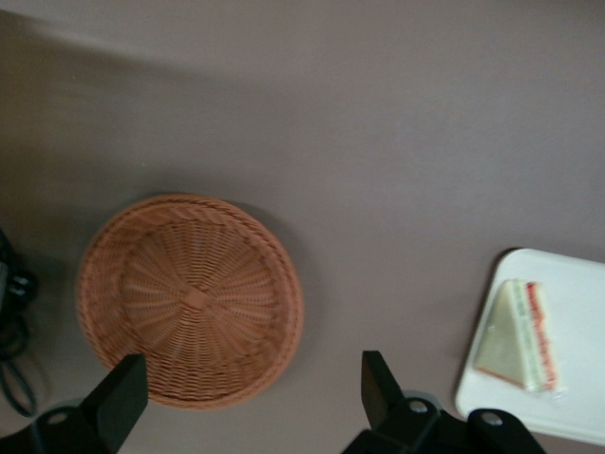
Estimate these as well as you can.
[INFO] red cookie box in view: No.
[INFO] tray position in the image: (584, 302)
[INFO] the sandwich distance from lens: 47.0cm.
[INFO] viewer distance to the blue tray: No blue tray visible.
[INFO] the basket seen at (188, 298) distance to camera: 51.5cm.
